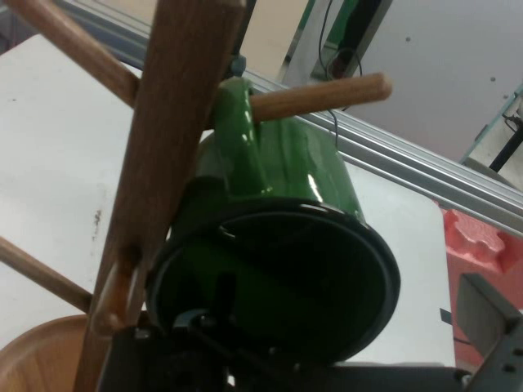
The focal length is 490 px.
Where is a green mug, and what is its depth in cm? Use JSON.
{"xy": [300, 230], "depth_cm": 22.0}
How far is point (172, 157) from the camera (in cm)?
16.1
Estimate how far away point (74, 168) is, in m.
0.511
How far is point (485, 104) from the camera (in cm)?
101.8
